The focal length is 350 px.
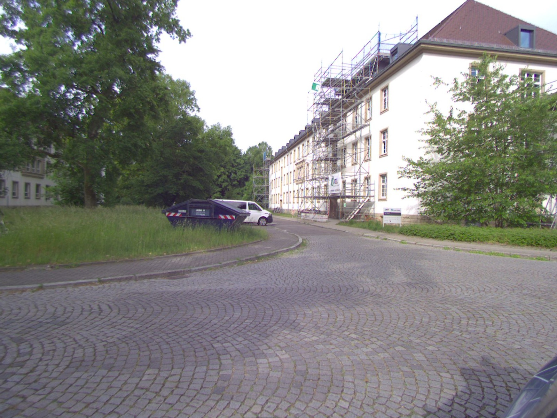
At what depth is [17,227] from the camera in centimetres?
877

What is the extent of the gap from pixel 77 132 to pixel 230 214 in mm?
24338

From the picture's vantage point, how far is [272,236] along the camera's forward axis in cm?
1700

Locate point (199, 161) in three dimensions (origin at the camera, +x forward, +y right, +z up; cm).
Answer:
(4384, -1008, 582)

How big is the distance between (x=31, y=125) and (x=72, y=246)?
22580 millimetres

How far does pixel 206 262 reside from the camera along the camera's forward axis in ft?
30.8

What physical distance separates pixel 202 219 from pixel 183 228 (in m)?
1.64

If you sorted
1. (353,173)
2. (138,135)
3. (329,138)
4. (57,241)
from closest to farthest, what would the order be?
(57,241) < (138,135) < (353,173) < (329,138)

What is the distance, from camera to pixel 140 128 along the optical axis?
2711 cm

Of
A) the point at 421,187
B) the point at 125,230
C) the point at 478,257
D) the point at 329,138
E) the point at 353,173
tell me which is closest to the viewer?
the point at 478,257

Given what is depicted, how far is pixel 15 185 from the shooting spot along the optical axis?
4498 centimetres

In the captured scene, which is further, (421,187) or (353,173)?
(353,173)

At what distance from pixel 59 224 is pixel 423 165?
17.9m

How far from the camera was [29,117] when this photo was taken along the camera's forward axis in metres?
24.5

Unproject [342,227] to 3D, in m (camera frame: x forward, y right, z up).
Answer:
(25.62, 4.70, -1.30)

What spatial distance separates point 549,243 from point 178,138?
3838cm

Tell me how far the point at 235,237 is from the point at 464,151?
14134 mm

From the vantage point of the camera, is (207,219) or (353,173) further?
(353,173)

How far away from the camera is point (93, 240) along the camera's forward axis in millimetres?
9629

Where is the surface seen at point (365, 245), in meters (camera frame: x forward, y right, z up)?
(14.02, 3.47, -1.39)

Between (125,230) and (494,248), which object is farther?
(494,248)

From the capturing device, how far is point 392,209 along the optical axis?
2311 cm

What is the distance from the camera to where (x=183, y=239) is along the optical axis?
11.5m
